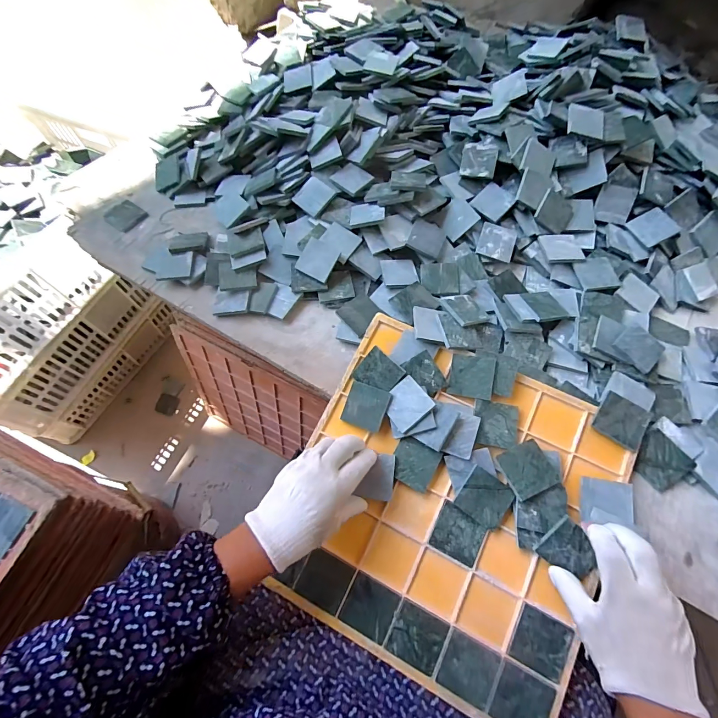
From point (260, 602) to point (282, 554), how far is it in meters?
0.113

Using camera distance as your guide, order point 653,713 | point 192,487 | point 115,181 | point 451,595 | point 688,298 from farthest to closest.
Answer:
point 192,487
point 115,181
point 688,298
point 451,595
point 653,713

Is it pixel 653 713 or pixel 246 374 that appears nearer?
pixel 653 713

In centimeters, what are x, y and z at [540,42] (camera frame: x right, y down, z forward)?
(31.2, -54.4, 62.5)

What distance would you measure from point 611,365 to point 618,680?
1.018ft

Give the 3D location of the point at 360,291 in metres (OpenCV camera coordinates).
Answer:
(0.003, -0.094, 0.507)

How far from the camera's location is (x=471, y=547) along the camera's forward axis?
0.380 meters

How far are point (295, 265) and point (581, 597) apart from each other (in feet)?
1.565

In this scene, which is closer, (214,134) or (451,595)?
(451,595)

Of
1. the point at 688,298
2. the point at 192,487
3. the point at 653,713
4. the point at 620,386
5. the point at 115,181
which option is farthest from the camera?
the point at 192,487

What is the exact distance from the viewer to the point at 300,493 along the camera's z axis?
1.098 feet

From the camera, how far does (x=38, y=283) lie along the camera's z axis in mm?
600

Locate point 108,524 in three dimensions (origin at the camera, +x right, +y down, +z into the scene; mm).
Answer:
(-313, 207, 455)

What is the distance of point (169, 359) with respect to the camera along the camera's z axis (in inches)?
37.60

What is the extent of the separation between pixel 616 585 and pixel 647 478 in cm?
15.7

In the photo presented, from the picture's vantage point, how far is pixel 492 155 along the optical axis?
0.522m

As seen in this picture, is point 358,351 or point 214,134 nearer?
point 358,351

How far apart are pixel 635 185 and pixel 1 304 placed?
96.8 cm

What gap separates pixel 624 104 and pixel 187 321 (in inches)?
30.05

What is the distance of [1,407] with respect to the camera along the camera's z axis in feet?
2.047

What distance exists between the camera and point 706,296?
19.39 inches

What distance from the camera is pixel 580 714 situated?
0.356 m

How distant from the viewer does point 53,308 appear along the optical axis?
0.646 m
